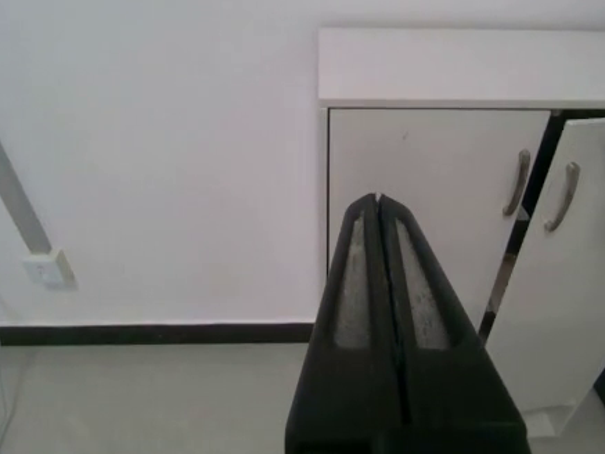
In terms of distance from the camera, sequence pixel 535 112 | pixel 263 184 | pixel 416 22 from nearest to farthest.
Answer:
pixel 535 112, pixel 416 22, pixel 263 184

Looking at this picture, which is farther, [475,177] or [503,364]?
[503,364]

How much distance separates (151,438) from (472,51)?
880 millimetres

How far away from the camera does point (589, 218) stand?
0.507 metres

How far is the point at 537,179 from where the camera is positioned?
1.617ft

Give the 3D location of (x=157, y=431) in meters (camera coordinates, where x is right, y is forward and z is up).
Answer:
(-0.285, 0.913, -0.403)

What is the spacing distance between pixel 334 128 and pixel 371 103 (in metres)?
0.042

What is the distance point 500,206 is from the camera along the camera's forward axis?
0.499 meters

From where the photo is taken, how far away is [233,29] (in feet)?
2.073

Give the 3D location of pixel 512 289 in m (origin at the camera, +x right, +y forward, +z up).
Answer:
(0.282, 0.587, -0.085)

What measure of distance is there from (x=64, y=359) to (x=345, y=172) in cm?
87.5

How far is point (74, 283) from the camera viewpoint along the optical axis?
0.943 metres

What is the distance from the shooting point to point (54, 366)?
1.025m

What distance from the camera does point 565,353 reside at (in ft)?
2.203

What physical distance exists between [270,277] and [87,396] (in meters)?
0.457

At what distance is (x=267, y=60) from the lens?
2.154ft

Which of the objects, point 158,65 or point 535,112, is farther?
point 158,65
